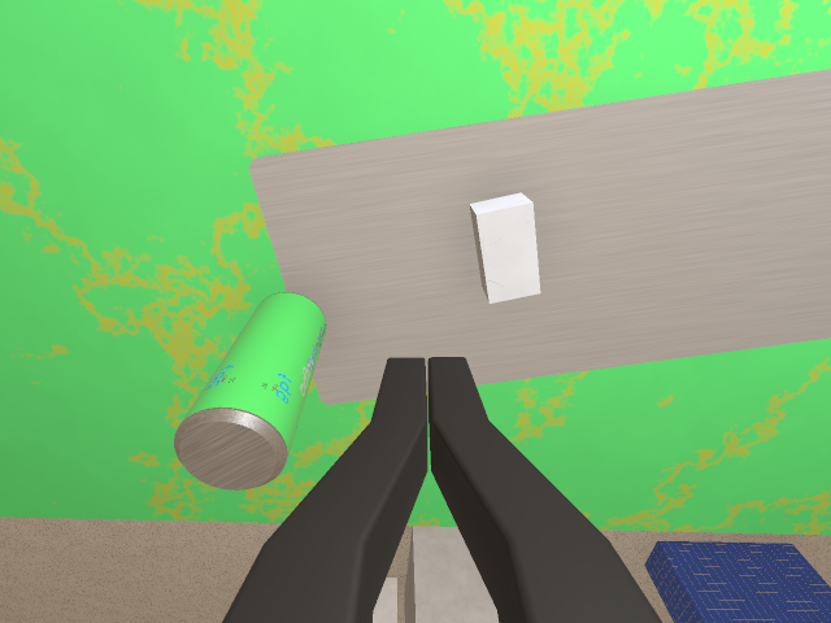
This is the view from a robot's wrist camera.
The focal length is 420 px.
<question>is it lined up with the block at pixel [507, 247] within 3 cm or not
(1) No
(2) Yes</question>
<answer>1</answer>
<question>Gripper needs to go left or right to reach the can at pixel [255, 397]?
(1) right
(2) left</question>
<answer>2</answer>
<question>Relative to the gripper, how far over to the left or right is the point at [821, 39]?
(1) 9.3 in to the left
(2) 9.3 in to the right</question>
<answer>2</answer>
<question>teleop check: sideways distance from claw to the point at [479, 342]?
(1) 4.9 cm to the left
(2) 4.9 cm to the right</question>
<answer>2</answer>
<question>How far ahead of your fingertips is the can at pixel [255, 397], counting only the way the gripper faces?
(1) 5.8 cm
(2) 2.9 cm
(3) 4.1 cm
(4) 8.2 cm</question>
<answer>4</answer>
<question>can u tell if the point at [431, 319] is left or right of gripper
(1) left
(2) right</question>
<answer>2</answer>
